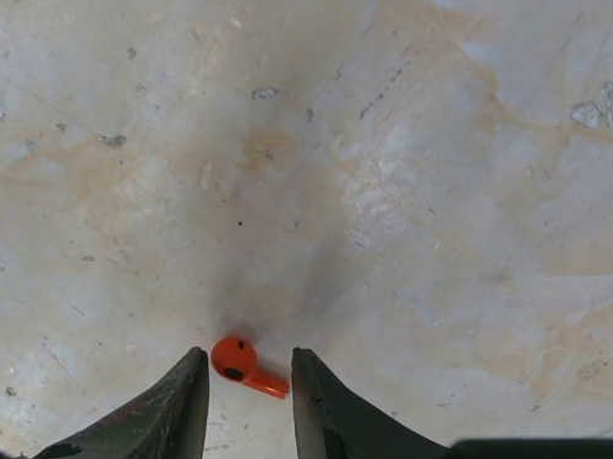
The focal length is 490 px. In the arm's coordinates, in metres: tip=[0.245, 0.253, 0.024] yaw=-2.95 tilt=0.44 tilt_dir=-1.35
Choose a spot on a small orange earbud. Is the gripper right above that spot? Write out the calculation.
Small orange earbud: pixel (233, 356)
Spot straight below the gripper: (253, 344)
Error right in the picture ≈ -0.006 m
Error up in the picture ≈ -0.002 m
Picture right, in the arm's axes = (cos(yaw), sin(yaw)) = (cos(-2.95), sin(-2.95)) = (-0.982, -0.190)
Picture up, in the arm's axes = (-sin(yaw), cos(yaw)) = (0.190, -0.982)
Move = error right · picture right + error up · picture up = -0.006 · (-0.982, -0.190) + (-0.002) · (0.190, -0.982) = (0.006, 0.003) m
Target = tip + move = (0.245, 0.253) + (0.006, 0.003) = (0.251, 0.256) m
Distance to move = √(0.006² + 0.003²) = 0.007 m
Lined up (within 0.02 m)? 0.007 < 0.02, so yes
